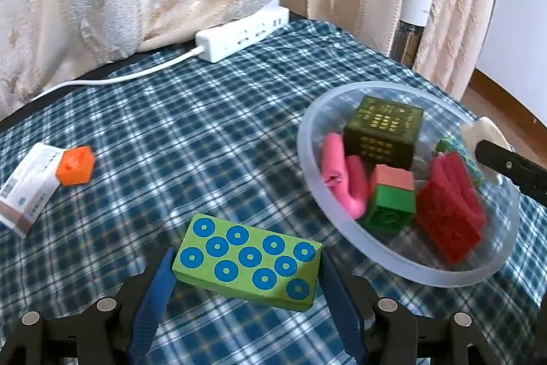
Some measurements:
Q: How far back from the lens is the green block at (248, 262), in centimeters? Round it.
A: around 11 centimeters
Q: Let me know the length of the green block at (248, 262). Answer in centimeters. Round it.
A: around 6 centimeters
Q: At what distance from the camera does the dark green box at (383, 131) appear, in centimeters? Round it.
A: around 21 centimeters
